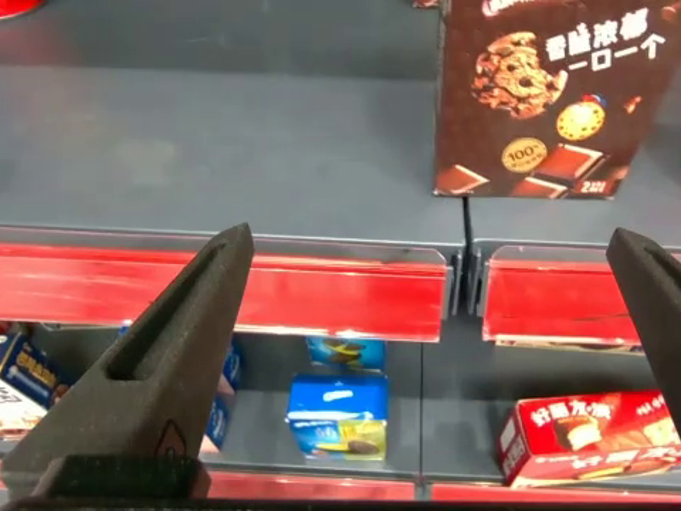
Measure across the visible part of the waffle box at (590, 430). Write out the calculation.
Real span ≈ 8.7 cm
Edges: (586, 395), (596, 479)
Span in the image = √((596 - 586)² + (479 - 395)²) = 85 px
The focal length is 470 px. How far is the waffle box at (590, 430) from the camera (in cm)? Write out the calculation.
Depth = focal length · real span / span in the image = 470 · 8.7 / 85 = 48.1 cm
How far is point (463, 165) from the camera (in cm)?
20.7
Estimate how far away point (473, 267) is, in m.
0.206
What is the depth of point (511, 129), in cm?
19.2
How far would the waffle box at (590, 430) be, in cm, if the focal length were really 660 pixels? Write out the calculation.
Depth = focal length · real span / span in the image = 660 · 8.7 / 85 = 67.6 cm
